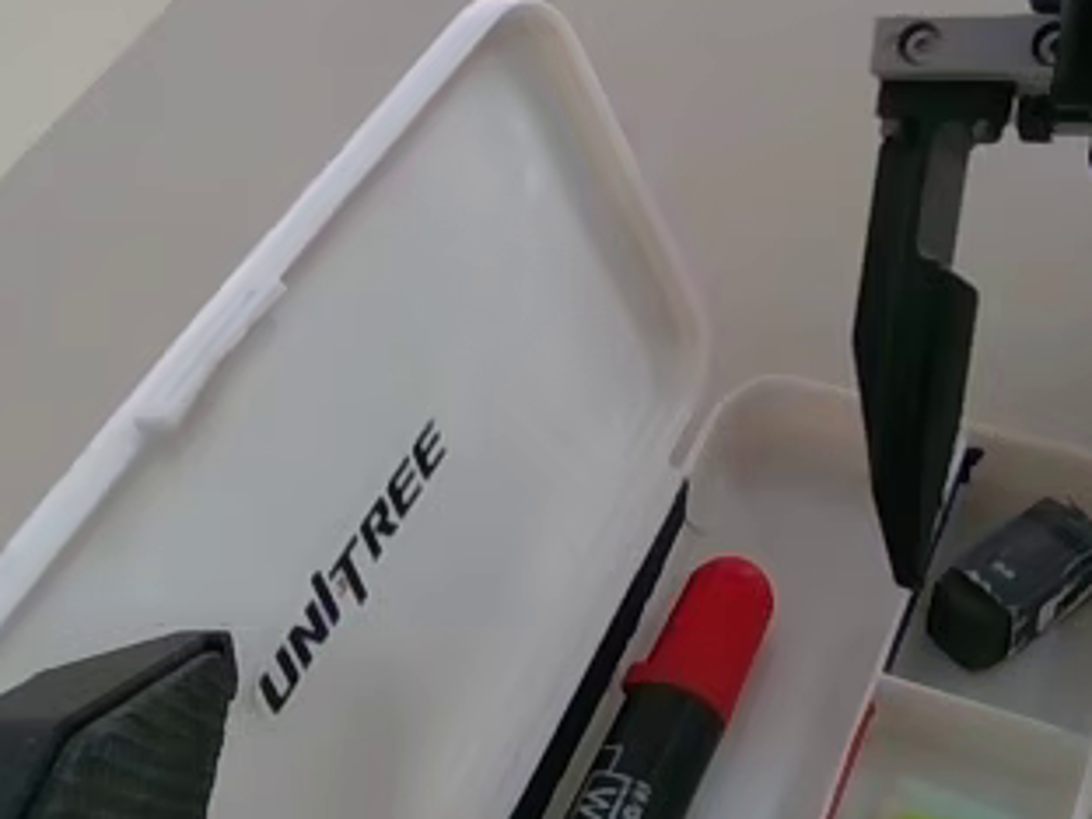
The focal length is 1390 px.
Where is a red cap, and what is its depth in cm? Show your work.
Pixel: (701, 656)
Opposite edges: (670, 616), (754, 650)
Size in pixels = √((754 - 670)² + (650 - 616)²) = 91 px
Real size ≈ 1.6 cm
Depth = focal length · real size / size in pixels = 1390 · 1.6 / 91 = 24.4 cm
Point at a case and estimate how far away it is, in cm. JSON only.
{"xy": [407, 467], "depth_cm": 20.0}
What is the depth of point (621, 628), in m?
0.254
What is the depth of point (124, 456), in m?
0.153
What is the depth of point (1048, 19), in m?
0.188
